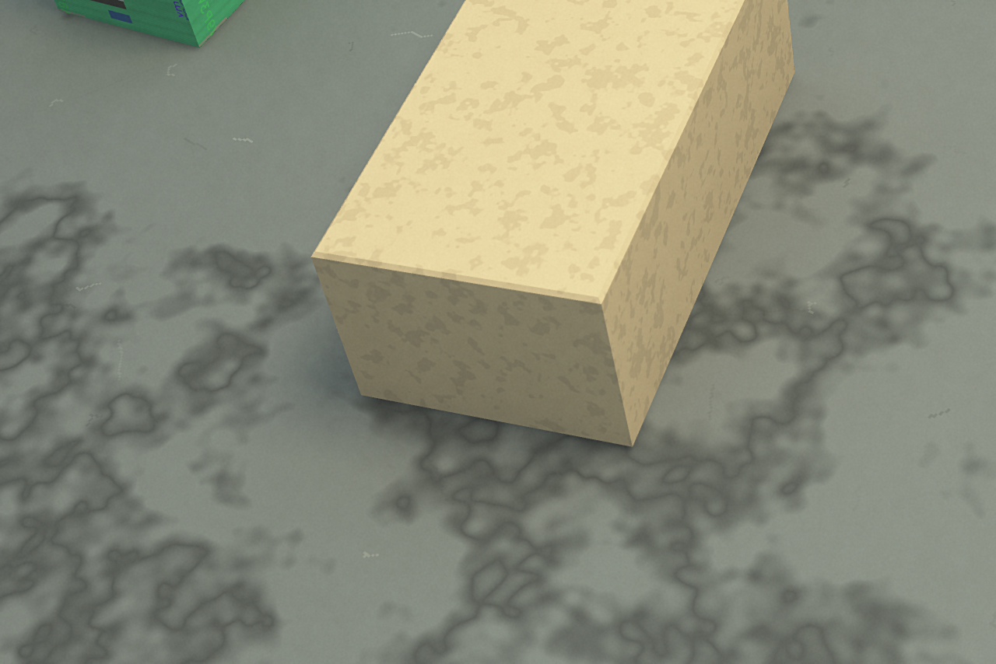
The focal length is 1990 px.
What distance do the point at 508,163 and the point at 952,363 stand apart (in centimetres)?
9.3

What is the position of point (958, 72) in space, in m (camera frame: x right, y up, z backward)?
(0.101, 0.057, -0.435)

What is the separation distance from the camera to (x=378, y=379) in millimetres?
396

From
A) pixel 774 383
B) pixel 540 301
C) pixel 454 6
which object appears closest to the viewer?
pixel 540 301

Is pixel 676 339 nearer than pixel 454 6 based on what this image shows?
Yes

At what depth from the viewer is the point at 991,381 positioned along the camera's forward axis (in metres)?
0.376

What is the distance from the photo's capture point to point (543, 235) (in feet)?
1.196

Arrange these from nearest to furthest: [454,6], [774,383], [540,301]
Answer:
[540,301], [774,383], [454,6]

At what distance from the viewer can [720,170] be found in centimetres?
40.4

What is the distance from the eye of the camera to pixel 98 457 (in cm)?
40.5

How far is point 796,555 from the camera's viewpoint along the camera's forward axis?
14.06 inches

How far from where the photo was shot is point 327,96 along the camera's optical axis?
0.471 m

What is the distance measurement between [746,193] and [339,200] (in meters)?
0.091

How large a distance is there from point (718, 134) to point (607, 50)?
0.028 metres

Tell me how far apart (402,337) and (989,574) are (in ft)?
0.385

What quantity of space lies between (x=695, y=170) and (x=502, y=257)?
4.9cm

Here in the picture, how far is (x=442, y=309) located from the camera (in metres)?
0.370

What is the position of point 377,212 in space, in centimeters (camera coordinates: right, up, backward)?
(-2.3, 2.3, -37.7)

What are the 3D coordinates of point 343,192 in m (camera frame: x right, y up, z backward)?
(-0.035, 0.031, -0.446)

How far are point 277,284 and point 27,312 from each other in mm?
57

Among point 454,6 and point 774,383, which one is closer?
point 774,383

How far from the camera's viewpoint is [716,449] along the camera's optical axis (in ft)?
1.237
